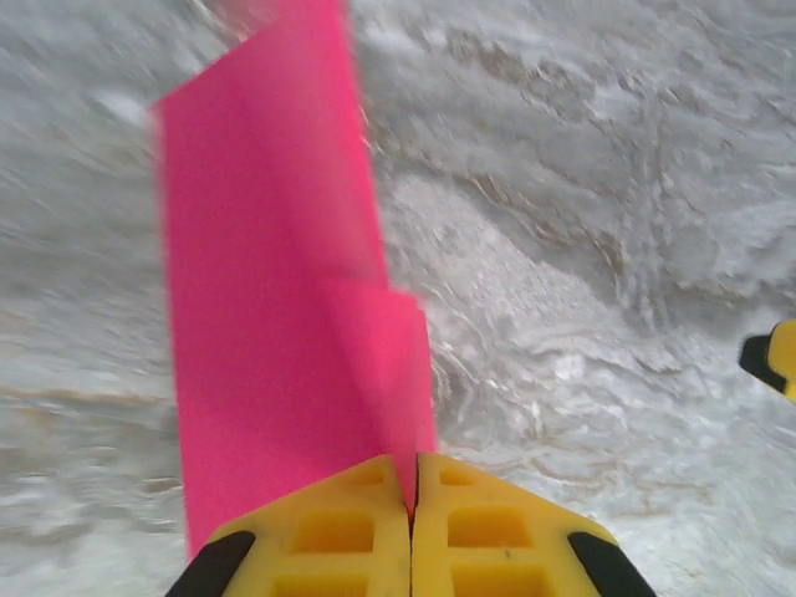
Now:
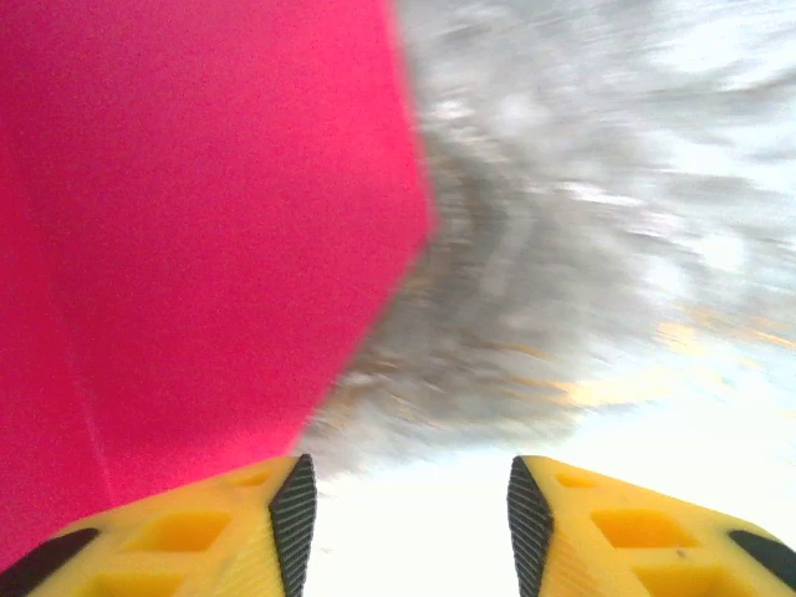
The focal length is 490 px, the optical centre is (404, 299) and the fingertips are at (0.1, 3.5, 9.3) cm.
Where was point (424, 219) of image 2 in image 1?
[435, 388]
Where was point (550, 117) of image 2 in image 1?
[480, 354]
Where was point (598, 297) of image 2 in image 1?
[496, 425]
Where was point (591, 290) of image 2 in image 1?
[493, 422]
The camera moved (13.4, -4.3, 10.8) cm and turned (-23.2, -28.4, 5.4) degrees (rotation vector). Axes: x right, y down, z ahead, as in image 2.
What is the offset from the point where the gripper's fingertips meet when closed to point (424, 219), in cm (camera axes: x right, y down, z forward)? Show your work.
In image 1: (435, 388)
Lens distortion: small
Corrected for the turn = (435, 388) rotated by (23.2, 28.4, -5.4) degrees = (716, 163)
Shift in x = 716 - 424 = 292 px
Pixels from centre = 716 - 404 = 312 px
Depth = (focal length · move right - pixels from centre · move ahead) / shift = (490 · 13.4 - 312 · 10.8) / 292 = (6566 - 3369.6) / 292 = 3196.4 / 292 = 10.9 cm
Right of the camera = (x - centre x) · depth / focal length = (424 - 404) · 10.9 / 490 = 0.4 cm
Down from the camera = (y - centre y) · depth / focal length = (219 - 299) · 10.9 / 490 = -1.8 cm
Offset = (right, down, depth) - fingertips = (0.4, -1.8, 10.9) - (0.1, 3.5, 9.3) = (0.3, -5.3, 1.6) cm
Between the fingers? no
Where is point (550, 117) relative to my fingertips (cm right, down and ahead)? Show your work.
In image 1: (480, 354)
Lens distortion: small
Corrected for the turn = (480, 354) rotated by (23.2, 28.4, -5.4) degrees = (787, 110)
Shift in x = 787 - 550 = 237 px
Pixels from centre = 787 - 404 = 383 px
Depth = (focal length · move right - pixels from centre · move ahead) / shift = (490 · 13.4 - 383 · 10.8) / 237 = (6566 - 4136.4) / 237 = 2429.6 / 237 = 10.3 cm
Right of the camera = (x - centre x) · depth / focal length = (550 - 404) · 10.3 / 490 = 3.1 cm
Down from the camera = (y - centre y) · depth / focal length = (117 - 299) · 10.3 / 490 = -3.8 cm
Offset = (right, down, depth) - fingertips = (3.1, -3.8, 10.3) - (0.1, 3.5, 9.3) = (3.0, -7.3, 1.0) cm
Between the fingers? no
